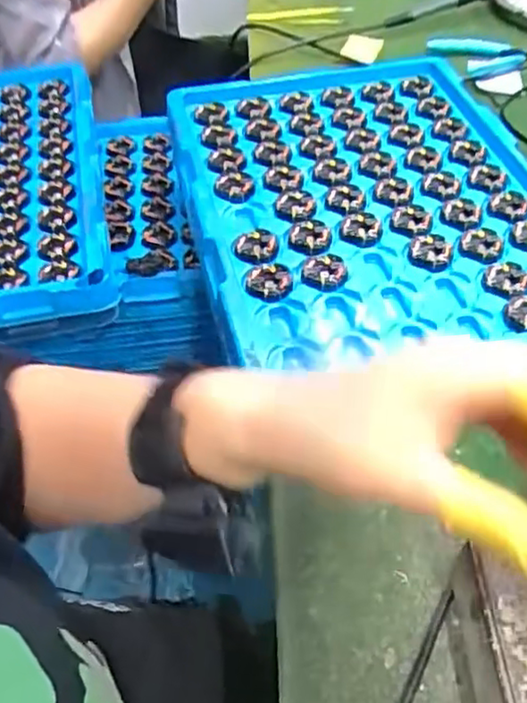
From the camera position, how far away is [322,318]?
0.432 metres

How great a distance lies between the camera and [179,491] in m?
0.311

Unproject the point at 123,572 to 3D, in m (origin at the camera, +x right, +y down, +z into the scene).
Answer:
(-0.177, 0.280, 0.805)

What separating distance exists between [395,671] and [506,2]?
0.807 metres

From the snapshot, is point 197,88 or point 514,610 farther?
point 197,88

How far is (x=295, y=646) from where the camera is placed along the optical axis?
312 mm

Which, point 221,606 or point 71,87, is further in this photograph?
point 71,87

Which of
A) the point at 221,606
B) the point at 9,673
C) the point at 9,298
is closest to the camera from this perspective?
the point at 9,673

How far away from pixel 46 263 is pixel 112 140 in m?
0.259

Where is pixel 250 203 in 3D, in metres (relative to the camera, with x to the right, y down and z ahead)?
(-0.010, -0.116, 0.515)

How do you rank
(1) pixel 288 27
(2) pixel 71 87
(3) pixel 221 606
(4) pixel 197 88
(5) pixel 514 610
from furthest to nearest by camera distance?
(1) pixel 288 27 → (2) pixel 71 87 → (4) pixel 197 88 → (3) pixel 221 606 → (5) pixel 514 610

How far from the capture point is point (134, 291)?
0.559 metres

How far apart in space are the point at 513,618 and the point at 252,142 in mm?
441

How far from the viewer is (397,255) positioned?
469 millimetres

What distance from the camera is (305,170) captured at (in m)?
0.537

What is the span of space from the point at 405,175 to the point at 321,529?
309 millimetres

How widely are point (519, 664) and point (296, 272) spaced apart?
0.920 feet

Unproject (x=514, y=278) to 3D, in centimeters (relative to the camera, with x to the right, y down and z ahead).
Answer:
(17.2, -5.0, 44.4)

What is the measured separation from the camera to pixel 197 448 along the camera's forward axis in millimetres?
293

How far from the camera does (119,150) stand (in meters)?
0.721

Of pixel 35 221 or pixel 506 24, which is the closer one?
pixel 35 221

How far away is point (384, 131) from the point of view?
1.883 ft

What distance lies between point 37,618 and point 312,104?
49.9 centimetres
